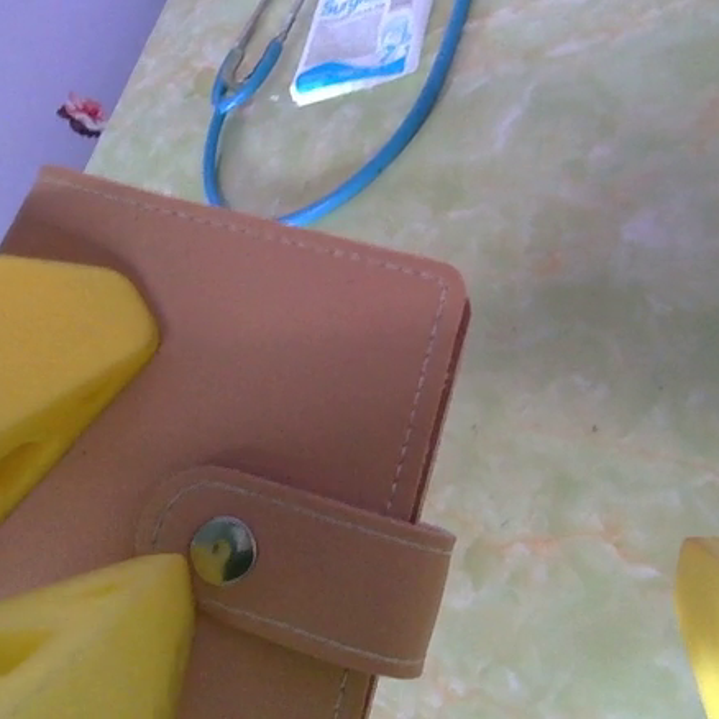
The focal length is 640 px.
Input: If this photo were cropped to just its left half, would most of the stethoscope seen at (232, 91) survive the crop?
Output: yes
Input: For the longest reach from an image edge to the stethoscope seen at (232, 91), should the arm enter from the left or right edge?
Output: right
